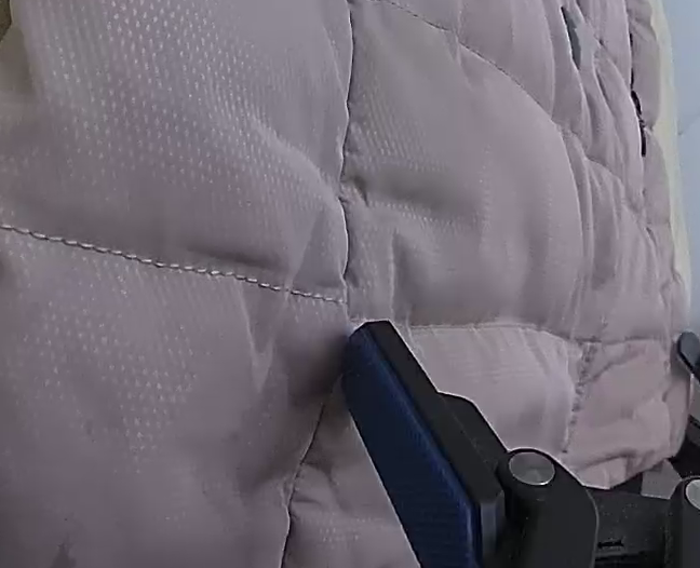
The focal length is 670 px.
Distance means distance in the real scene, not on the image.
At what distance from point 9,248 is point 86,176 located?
0.016 meters

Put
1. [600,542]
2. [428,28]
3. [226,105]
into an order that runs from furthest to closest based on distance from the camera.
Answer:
[428,28]
[226,105]
[600,542]

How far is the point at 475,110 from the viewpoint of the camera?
0.609 feet

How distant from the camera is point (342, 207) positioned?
144 millimetres

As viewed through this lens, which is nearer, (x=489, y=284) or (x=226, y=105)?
(x=226, y=105)

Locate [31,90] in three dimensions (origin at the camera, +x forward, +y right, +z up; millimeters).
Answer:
(88, -47, 29)

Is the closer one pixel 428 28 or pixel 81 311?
pixel 81 311

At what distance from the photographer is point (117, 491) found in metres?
0.102

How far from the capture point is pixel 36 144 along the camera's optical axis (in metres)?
0.089

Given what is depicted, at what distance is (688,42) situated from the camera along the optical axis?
1.808 metres

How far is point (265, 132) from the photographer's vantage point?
0.383 feet

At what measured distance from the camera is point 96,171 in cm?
9.4

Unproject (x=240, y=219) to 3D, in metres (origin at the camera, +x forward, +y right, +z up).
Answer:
(0.113, -0.019, 0.011)

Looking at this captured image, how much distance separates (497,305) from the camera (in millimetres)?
202

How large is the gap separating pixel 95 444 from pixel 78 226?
0.115ft

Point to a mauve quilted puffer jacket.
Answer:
[260,109]

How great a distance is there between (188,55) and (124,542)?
0.274ft

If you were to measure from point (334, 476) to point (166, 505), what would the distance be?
0.048 m
